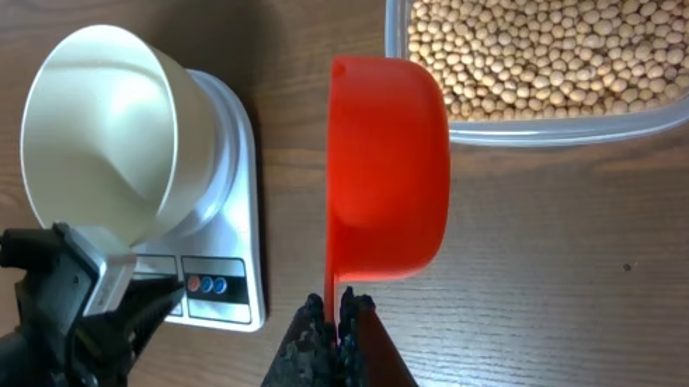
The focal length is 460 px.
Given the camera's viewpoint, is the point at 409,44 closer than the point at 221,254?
Yes

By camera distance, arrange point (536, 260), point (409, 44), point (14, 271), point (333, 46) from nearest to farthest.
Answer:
point (409, 44) → point (536, 260) → point (333, 46) → point (14, 271)

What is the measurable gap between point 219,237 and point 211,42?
6.82 inches

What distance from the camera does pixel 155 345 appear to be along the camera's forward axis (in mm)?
430

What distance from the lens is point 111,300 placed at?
0.267 meters

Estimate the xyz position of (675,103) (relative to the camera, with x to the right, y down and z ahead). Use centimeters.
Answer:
(14.9, -4.1, 21.0)

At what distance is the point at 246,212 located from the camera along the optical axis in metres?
0.357

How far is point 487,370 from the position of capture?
30.9 centimetres

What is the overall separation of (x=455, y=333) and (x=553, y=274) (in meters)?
0.075

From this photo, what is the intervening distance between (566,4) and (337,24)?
0.165m

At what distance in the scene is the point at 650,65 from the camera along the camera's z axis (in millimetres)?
226

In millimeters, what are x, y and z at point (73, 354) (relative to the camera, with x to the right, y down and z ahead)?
(-163, 96, 267)

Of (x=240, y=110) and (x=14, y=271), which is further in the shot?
(x=14, y=271)

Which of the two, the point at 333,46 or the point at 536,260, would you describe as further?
the point at 333,46

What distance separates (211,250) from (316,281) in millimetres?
92

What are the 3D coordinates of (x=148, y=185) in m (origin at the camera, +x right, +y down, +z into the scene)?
(-0.168, -0.007, 0.379)

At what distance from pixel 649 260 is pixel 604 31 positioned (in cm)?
13.4

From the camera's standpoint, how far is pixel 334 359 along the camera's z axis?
77 mm

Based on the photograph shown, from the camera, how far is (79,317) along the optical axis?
0.830ft

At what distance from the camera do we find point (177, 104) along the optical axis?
28.3 cm

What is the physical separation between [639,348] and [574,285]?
0.154ft

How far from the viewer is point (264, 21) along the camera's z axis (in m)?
0.372

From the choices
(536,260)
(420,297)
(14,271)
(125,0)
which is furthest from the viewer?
(14,271)
